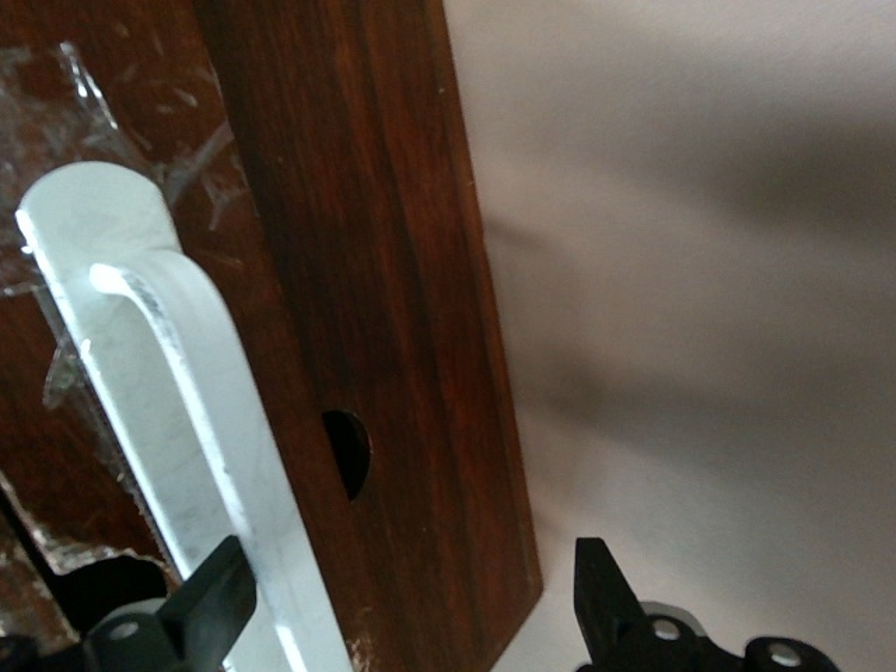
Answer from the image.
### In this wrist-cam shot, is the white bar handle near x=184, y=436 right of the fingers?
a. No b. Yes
a. No

